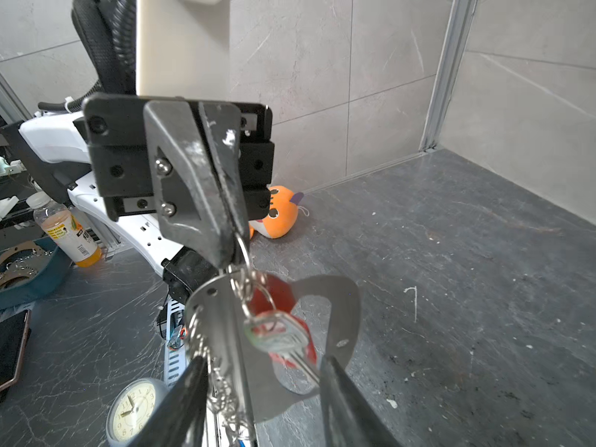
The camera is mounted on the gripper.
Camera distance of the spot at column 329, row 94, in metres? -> 0.683
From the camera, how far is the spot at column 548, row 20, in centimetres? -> 56.6
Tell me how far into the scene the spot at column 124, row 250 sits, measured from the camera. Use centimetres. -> 62.5
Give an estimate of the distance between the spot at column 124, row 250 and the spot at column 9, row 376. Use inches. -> 12.3
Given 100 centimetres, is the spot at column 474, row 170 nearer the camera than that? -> Yes.
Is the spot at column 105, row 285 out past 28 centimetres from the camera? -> Yes.
